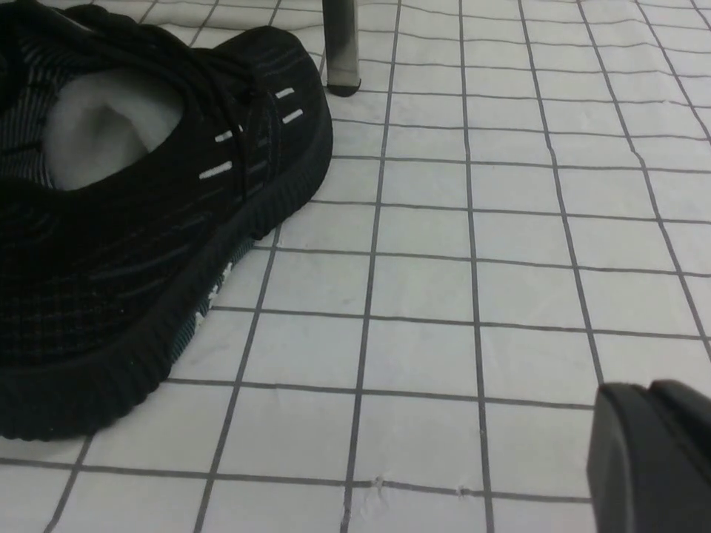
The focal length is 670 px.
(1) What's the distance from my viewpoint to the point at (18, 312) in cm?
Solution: 21.8
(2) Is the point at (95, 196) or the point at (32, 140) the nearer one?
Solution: point at (95, 196)
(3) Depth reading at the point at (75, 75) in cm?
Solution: 27.4
